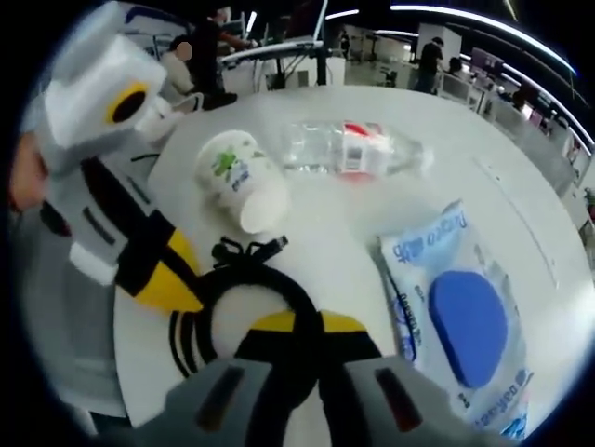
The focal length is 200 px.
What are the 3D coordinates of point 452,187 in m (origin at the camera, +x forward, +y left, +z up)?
(0.201, -0.194, 0.051)

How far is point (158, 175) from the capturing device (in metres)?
0.245

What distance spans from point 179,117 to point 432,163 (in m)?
0.731

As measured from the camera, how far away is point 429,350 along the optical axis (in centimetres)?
9.6

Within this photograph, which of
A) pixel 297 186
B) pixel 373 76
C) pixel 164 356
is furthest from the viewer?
pixel 373 76

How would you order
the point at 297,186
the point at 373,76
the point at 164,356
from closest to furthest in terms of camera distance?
1. the point at 164,356
2. the point at 297,186
3. the point at 373,76

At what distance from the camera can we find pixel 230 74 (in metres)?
1.232

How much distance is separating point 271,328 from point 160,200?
23.1 cm

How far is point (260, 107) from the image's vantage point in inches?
14.80

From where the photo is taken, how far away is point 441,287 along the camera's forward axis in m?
0.119

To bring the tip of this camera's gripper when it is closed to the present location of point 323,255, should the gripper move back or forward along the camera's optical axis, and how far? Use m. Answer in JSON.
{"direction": "forward", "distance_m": 0.027}

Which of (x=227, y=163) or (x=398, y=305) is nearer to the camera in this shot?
(x=398, y=305)

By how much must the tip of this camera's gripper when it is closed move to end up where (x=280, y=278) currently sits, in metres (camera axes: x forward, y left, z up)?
(0.006, 0.029, 0.018)

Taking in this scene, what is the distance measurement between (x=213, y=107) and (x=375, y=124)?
17.73 inches

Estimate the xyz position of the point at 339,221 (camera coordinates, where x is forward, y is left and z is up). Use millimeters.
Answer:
(175, -31, 5)

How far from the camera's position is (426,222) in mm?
170

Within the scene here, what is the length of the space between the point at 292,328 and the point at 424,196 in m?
0.194

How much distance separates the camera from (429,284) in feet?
0.414

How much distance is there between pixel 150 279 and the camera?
3.15 inches

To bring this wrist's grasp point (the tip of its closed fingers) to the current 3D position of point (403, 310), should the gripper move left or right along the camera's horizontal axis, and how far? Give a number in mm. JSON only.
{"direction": "right", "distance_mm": 57}

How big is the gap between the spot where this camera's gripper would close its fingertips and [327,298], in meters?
0.008

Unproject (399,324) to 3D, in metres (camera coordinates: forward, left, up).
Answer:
(0.112, -0.065, -0.068)

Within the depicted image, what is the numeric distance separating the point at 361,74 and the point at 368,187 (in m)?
5.320

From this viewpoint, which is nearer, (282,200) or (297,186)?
(282,200)

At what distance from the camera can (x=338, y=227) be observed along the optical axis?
0.560ft

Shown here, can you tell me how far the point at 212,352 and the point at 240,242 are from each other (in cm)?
9.6

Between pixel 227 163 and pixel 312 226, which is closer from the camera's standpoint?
pixel 227 163
